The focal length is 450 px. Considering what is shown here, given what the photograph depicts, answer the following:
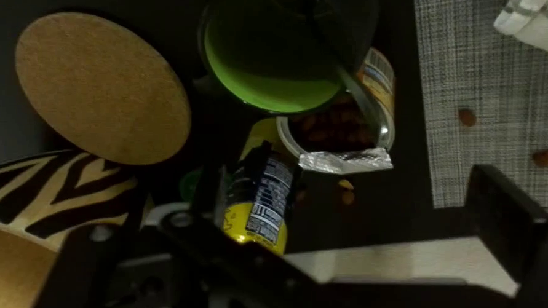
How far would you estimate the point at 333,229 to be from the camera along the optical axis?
0.527 meters

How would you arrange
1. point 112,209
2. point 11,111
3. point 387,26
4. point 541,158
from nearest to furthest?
point 387,26 < point 541,158 < point 112,209 < point 11,111

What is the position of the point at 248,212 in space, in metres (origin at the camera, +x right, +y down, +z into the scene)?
(-0.020, 0.044, 0.341)

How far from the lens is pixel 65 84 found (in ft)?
1.489

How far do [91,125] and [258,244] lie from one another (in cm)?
44.0

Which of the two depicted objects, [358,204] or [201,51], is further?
[358,204]

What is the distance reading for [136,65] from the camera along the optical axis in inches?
16.40

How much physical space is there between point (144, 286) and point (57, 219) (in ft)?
1.045

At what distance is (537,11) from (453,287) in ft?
0.774

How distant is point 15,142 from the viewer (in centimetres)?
55.9

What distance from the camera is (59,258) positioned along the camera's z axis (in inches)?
3.90

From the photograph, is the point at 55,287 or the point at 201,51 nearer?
the point at 55,287

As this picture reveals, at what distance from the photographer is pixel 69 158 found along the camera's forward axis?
0.489m

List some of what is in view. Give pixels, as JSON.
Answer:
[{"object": "spoon", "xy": [367, 104]}]

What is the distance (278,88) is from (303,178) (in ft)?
0.676

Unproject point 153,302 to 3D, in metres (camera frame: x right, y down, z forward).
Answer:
(-0.031, 0.038, 0.117)

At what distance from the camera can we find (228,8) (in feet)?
0.838

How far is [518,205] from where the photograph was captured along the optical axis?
0.131 m
